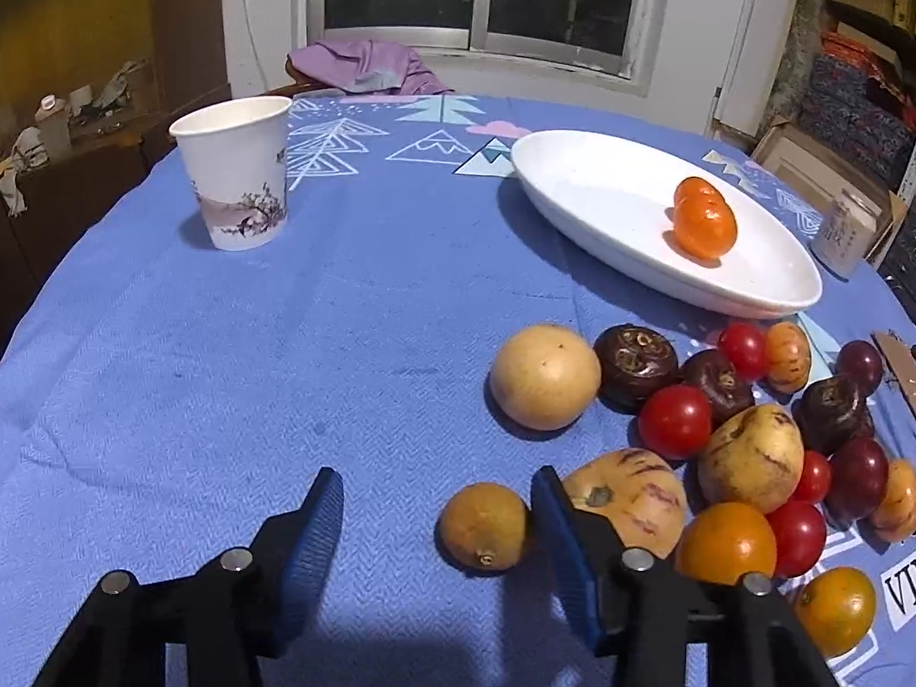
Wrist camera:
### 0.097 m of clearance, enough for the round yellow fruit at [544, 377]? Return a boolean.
true

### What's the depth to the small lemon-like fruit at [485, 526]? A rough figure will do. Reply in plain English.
Looking through the camera, the small lemon-like fruit at [485, 526] is about 0.12 m away.

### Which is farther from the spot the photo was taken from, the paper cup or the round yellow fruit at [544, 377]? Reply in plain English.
From the camera's viewpoint, the farther of the paper cup and the round yellow fruit at [544, 377] is the paper cup.

